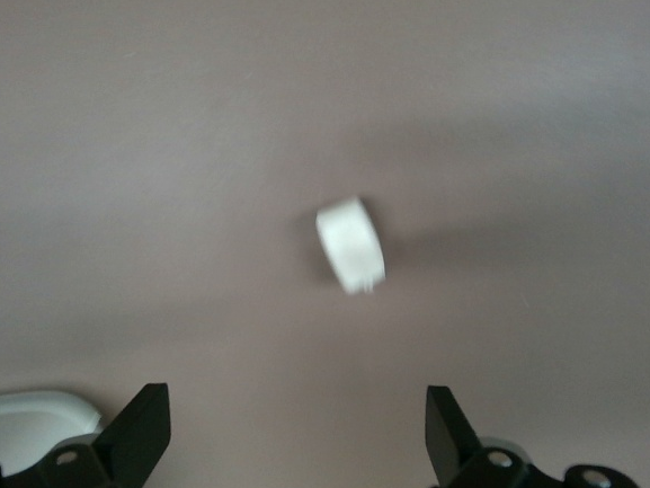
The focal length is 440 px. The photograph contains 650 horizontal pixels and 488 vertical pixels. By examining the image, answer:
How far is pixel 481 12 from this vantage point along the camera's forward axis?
31.8 centimetres

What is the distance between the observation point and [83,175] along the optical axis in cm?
34.2

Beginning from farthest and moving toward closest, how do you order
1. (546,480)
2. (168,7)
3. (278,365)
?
1. (278,365)
2. (168,7)
3. (546,480)

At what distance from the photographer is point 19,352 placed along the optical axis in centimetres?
37.2

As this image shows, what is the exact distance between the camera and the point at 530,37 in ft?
1.053

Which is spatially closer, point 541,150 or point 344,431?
point 541,150

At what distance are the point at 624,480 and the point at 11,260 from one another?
0.418 m

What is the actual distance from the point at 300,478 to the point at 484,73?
376 millimetres

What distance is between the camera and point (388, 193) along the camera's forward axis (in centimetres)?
34.4

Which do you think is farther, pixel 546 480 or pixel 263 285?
pixel 263 285

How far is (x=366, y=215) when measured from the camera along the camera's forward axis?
0.348 m

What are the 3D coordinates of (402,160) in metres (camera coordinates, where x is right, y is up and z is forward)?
(0.060, 0.065, 0.339)

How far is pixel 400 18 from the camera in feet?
1.047

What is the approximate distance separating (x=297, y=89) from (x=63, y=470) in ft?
0.941

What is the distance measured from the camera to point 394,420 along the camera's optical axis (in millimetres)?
382

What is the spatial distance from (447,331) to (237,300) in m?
0.178

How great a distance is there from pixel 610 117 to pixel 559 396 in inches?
9.21

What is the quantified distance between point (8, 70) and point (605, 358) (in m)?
0.533

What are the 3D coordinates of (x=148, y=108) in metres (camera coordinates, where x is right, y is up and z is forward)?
(-0.135, 0.103, 0.332)

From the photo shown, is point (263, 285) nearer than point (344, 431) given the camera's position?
Yes

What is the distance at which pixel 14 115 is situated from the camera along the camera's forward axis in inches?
13.13

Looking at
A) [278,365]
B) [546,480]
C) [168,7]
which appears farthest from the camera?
[278,365]

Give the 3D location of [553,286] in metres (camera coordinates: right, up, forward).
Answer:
(0.189, -0.035, 0.358)
